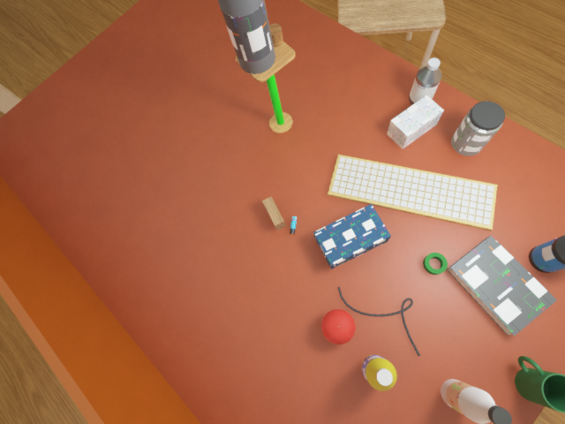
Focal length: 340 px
<question>Please verify whether the lens is less than 50 cm from the box at [414, 122].</question>
<answer>No.</answer>
<question>Please verify whether the lens is less than 71 cm from the bottle at [425, 81].</question>
<answer>No.</answer>
<question>Please verify whether the lens is less than 180 cm from pixel [363, 193].</question>
<answer>Yes.</answer>
